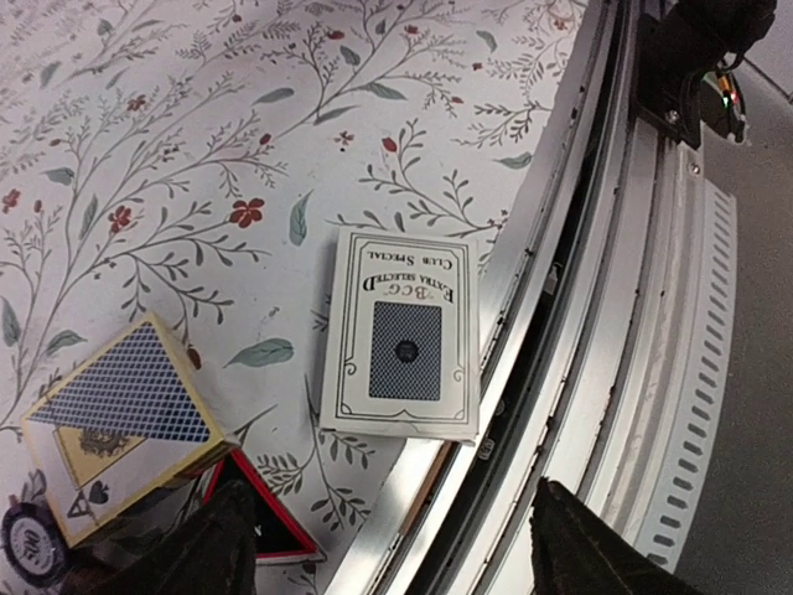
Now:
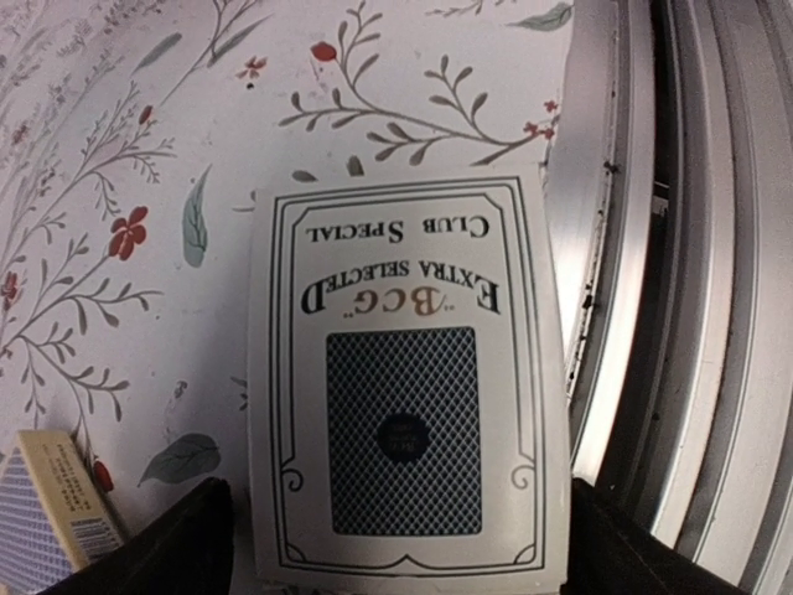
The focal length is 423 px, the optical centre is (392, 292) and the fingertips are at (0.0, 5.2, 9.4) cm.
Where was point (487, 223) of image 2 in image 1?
[451, 264]
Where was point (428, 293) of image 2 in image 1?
[422, 289]
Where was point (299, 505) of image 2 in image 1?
[352, 381]
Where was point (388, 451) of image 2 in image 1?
[399, 356]
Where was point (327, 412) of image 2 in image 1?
[372, 336]
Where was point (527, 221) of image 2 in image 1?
[469, 266]
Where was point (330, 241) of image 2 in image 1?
[379, 259]
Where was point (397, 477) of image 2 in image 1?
[402, 369]
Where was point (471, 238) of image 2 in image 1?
[443, 269]
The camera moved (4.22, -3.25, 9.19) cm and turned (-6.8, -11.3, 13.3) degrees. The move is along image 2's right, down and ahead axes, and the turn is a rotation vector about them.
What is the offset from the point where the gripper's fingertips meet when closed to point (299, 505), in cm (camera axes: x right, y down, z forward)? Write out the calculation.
In image 1: (352, 381)
Lens distortion: too large to triangulate
Depth ≈ 7.4 cm
Right of the camera ≈ -1.8 cm
Down from the camera ≈ 4.2 cm
From the fingertips = (right, down, depth) - fingertips = (-1.8, 4.2, 7.4) - (0.0, 5.2, 9.4) = (-1.8, -1.0, -2.0) cm
Between the fingers? maybe
